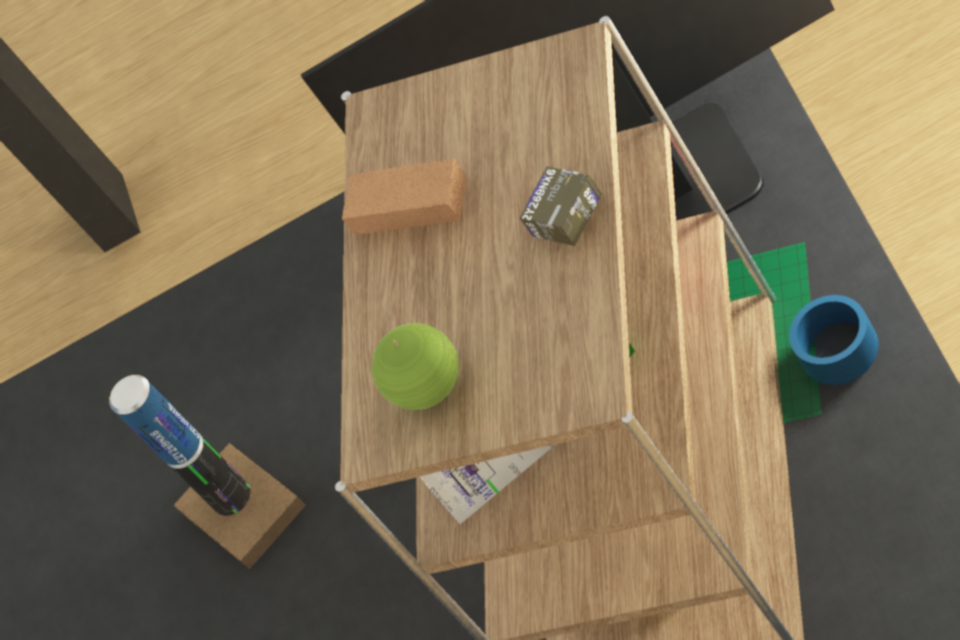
the box at (252,519) camera depth:
332 centimeters.
the spot at pixel (765,306) camera depth:
318 centimeters.
the spot at pixel (633,244) camera depth:
285 centimeters.
